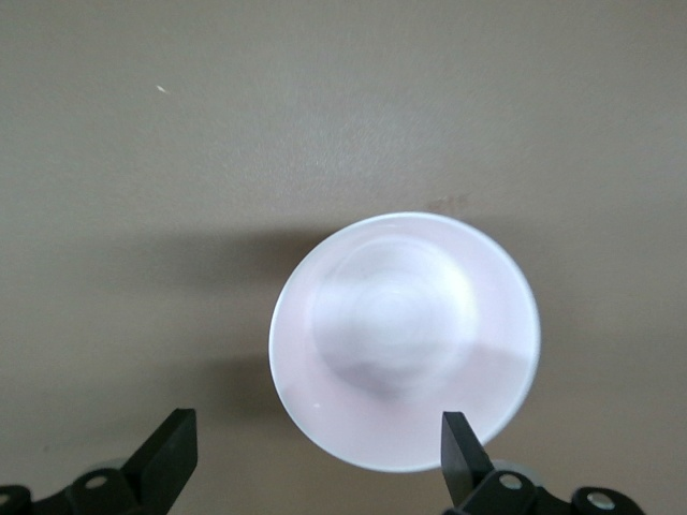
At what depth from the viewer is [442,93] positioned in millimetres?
208

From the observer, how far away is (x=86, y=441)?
22.4cm

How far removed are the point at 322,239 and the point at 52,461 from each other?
0.625 feet

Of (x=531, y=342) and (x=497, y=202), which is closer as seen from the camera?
(x=531, y=342)

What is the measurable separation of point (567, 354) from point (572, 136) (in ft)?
0.389

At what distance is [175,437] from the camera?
132 mm

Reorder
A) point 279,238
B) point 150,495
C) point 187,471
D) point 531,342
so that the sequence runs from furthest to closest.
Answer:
point 279,238
point 531,342
point 187,471
point 150,495

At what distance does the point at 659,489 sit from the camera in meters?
0.244

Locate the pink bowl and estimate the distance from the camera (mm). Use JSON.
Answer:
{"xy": [404, 340], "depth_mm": 213}

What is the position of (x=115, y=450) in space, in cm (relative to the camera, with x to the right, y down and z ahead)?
(-12.7, 10.3, 22.5)

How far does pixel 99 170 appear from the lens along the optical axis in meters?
0.206

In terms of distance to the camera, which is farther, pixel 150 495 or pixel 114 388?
pixel 114 388

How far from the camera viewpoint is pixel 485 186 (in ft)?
0.709

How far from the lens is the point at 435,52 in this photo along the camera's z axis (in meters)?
0.205

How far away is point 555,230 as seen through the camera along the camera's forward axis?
0.222m

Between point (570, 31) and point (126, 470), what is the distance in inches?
10.30

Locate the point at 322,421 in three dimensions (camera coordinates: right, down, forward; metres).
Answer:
(-0.011, 0.072, 0.188)
